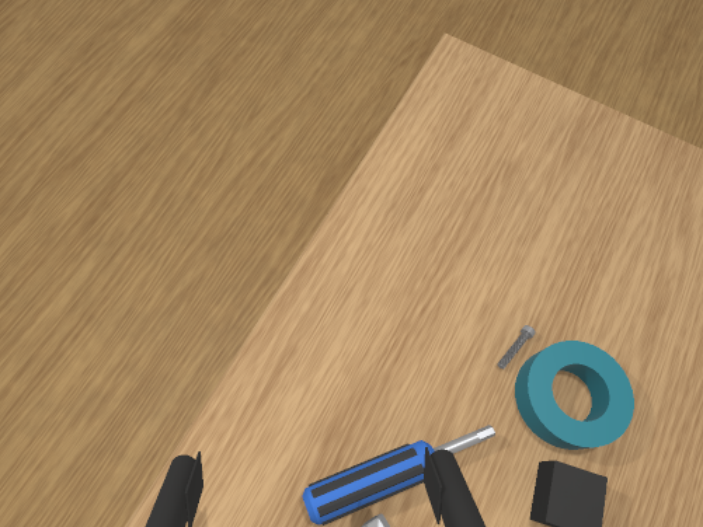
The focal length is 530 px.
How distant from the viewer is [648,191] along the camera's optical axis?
15.06 inches

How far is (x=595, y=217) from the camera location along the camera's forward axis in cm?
37.0

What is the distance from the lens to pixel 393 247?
0.347m

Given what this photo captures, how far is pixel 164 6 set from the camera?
1.553 m

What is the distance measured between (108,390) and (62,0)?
1164mm

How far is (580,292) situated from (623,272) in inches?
1.34

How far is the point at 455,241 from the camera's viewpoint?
353 mm

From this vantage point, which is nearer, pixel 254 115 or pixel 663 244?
pixel 663 244

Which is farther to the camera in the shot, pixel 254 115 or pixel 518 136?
pixel 254 115

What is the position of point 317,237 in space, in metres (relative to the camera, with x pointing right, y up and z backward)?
(-0.023, 0.017, -0.344)

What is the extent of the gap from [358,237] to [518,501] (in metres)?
0.180

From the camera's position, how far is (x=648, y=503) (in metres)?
0.300

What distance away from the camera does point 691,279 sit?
35.8 cm

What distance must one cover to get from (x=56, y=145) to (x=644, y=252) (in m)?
1.397

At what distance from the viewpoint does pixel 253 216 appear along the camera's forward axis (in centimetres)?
131.2

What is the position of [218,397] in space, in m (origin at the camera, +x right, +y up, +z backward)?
(-0.077, -0.077, -0.298)

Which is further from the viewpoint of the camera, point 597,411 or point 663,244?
point 663,244
